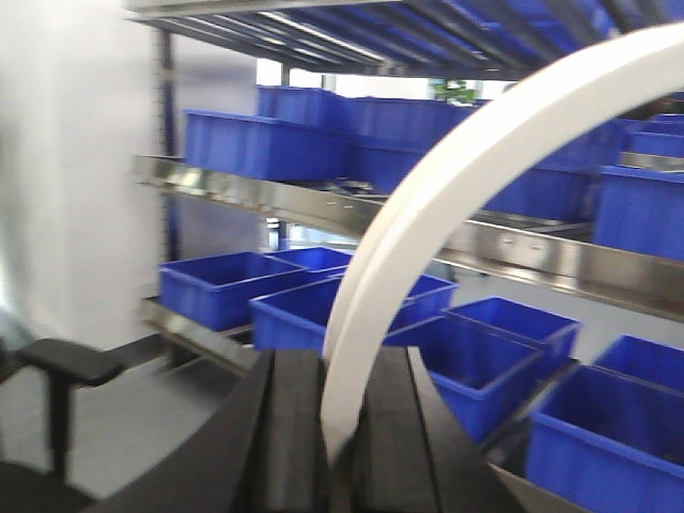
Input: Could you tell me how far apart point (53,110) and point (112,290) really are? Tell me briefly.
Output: The direct distance between point (53,110) and point (112,290) works out to 74.1 centimeters.
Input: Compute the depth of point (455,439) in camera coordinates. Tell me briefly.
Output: Point (455,439) has a depth from the camera of 7.9 centimeters.
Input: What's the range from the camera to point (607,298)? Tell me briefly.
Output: The depth of point (607,298) is 89.0 centimeters.
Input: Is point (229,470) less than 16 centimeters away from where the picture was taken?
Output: Yes
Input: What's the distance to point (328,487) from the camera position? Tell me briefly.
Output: The camera sees point (328,487) at a depth of 8.5 centimeters.
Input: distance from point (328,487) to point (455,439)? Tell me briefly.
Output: The direct distance between point (328,487) and point (455,439) works out to 2.2 centimeters.
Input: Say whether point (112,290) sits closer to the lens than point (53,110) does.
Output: No
